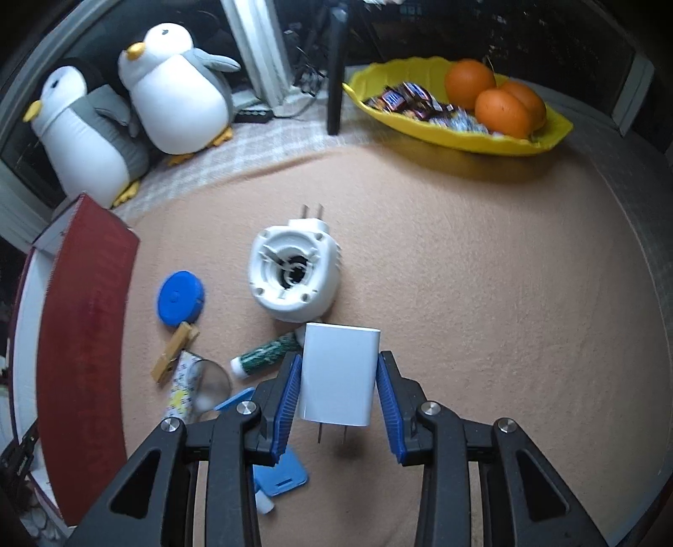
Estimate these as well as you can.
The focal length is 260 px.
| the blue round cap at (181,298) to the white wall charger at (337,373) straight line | 6.2 in |
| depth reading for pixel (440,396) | 6.2 in |
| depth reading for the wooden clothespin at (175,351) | 6.9 in |
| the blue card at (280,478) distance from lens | 5.6 in |
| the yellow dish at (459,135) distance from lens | 6.9 in |
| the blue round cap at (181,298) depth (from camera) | 7.5 in |
